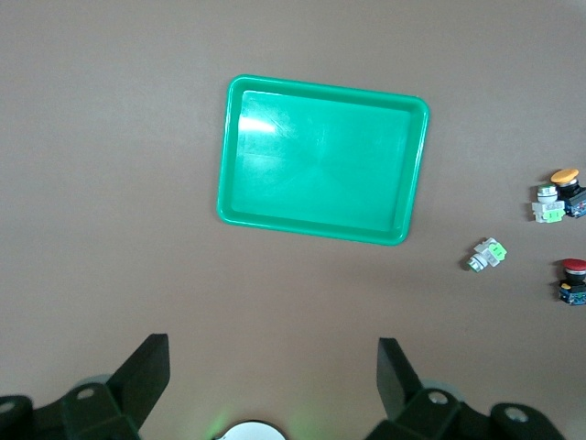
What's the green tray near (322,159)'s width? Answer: 33.4 centimeters
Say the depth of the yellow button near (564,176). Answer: 59.6 centimeters
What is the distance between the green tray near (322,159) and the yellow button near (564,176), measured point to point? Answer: 41.0 centimeters
